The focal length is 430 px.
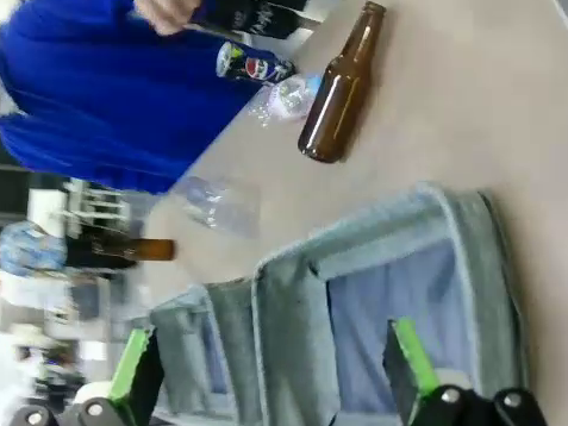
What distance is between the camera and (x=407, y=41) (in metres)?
0.429

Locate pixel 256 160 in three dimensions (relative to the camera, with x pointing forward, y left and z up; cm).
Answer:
(70.0, 4.5, 8.7)

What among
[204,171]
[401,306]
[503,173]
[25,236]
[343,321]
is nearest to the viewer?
[503,173]

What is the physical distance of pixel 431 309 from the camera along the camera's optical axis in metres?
0.384

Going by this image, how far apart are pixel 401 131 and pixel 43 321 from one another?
18.439 ft

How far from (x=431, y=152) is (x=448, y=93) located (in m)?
0.061

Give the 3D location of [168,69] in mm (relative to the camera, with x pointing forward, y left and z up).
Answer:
(809, 231, 290)

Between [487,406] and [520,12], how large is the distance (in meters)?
0.348

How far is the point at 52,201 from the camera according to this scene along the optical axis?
4657 mm

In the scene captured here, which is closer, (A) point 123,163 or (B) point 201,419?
(B) point 201,419

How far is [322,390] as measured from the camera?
0.487m

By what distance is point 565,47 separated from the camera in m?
0.278

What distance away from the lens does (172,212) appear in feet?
3.456

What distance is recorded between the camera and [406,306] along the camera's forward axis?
0.410m

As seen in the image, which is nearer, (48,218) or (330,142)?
(330,142)

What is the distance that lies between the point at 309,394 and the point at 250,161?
0.393 m

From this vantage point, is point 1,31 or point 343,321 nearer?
point 343,321

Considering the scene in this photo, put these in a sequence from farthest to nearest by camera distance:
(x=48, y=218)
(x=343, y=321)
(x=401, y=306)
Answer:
(x=48, y=218), (x=343, y=321), (x=401, y=306)

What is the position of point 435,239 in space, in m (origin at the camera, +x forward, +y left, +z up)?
(0.384, -0.142, -0.025)

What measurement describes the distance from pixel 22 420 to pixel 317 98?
0.463 m

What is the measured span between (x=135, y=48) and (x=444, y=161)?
2.122 feet

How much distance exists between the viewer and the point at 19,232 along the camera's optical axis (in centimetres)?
377.9

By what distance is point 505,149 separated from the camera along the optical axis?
1.089ft
